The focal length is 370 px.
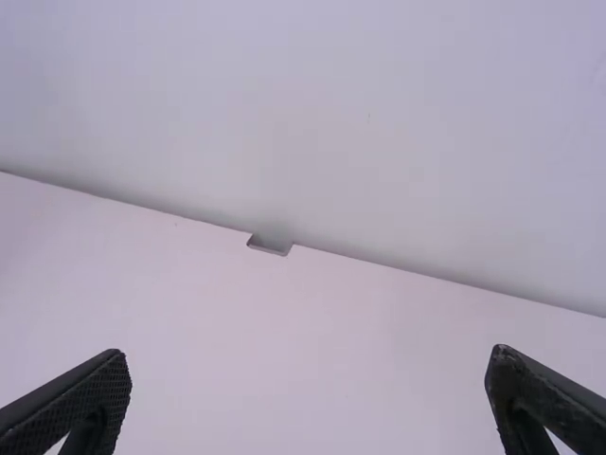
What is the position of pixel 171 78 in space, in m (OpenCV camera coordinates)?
(-0.176, -0.205, 0.492)

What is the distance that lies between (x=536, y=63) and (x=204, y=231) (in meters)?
0.468

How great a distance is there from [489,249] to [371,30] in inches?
12.25

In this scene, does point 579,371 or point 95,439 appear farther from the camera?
point 579,371

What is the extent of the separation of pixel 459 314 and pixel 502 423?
409 mm

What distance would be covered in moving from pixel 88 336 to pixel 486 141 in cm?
50.0

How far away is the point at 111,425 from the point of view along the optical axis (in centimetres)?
8.7

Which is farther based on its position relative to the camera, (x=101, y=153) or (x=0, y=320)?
(x=101, y=153)

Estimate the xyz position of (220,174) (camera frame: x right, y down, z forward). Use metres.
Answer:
(-0.127, -0.086, 0.562)

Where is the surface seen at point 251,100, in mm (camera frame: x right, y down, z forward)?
(-68, -168, 476)

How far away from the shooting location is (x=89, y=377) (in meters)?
0.078

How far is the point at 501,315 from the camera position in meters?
0.466

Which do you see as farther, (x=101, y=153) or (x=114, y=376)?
(x=101, y=153)

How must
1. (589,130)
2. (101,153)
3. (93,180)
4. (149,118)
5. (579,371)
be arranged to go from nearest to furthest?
(589,130) → (579,371) → (149,118) → (101,153) → (93,180)

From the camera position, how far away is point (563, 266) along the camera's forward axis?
0.472 meters

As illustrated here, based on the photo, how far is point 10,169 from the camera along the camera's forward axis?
28.21 inches

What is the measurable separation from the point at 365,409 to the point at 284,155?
325 mm

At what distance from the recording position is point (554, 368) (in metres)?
0.408

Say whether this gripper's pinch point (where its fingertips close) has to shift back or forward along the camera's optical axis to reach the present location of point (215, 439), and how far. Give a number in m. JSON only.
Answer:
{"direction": "forward", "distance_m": 0.241}

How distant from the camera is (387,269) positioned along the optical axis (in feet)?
1.721

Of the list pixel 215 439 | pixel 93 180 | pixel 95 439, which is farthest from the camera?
pixel 93 180

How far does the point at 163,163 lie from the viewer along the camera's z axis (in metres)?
0.584

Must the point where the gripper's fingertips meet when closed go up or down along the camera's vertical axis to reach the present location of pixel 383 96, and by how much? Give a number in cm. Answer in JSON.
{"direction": "up", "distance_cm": 18.9}

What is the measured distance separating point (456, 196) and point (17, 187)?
72.6 centimetres

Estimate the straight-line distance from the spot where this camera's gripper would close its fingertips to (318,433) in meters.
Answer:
0.293

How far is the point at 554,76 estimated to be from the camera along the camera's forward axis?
1.181ft

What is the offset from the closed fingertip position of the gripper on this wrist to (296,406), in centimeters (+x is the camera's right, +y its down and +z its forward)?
(-0.8, 13.6, 26.9)
